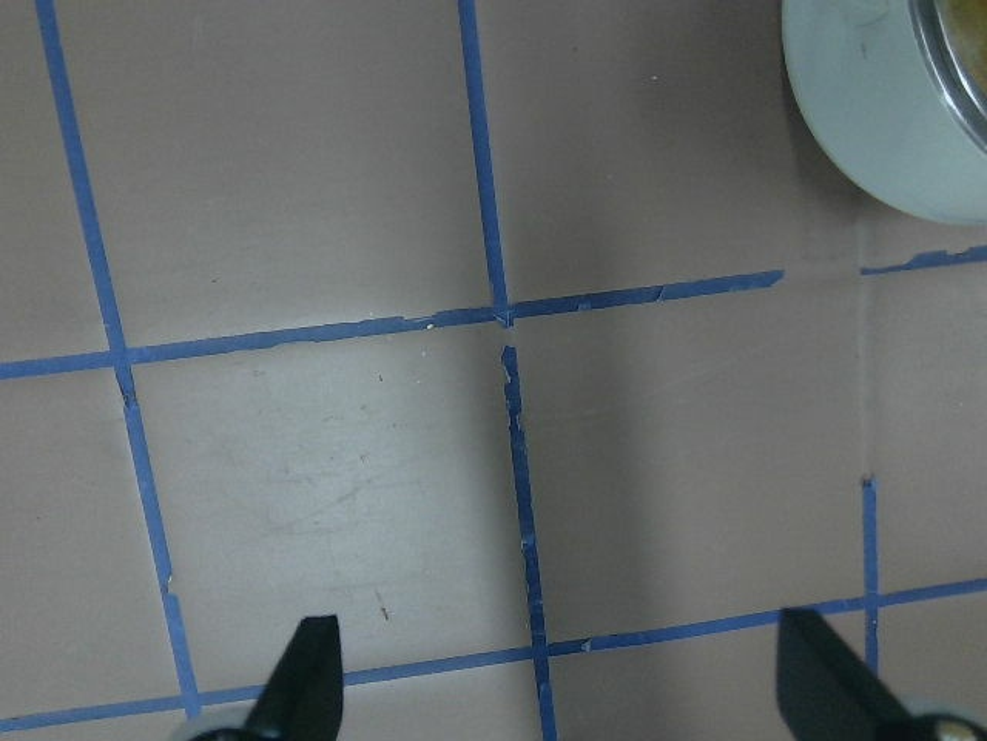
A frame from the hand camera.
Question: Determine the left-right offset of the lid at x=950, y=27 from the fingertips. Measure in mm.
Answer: 187 mm right

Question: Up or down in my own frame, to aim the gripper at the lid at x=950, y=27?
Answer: up

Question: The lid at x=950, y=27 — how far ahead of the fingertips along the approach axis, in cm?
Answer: 17.9 cm

